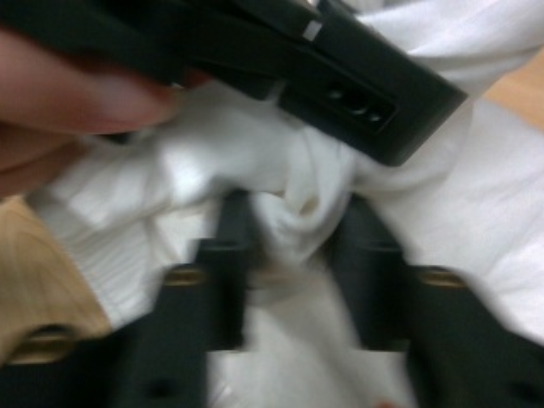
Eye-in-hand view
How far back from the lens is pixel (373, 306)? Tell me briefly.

From where the picture was taken, pixel (373, 306) is about 7.9 cm away.

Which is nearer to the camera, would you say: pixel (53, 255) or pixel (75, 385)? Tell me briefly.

Looking at pixel (53, 255) and pixel (75, 385), what sits nearer the lens is pixel (75, 385).

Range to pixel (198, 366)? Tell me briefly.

The camera sees pixel (198, 366) at a depth of 5.1 cm.

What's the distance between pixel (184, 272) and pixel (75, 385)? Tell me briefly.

The actual distance between pixel (184, 272) and pixel (75, 385) is close to 2.5 cm.

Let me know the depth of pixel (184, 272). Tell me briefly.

Relative to the camera, pixel (184, 272) sits at a depth of 7.0 cm.

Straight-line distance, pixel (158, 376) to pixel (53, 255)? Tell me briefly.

Measured point to point, pixel (158, 376) and pixel (53, 255) are 21.5 cm apart.

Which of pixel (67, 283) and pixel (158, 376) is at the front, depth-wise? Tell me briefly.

Of pixel (67, 283) and pixel (158, 376), the lower depth value goes to pixel (158, 376).

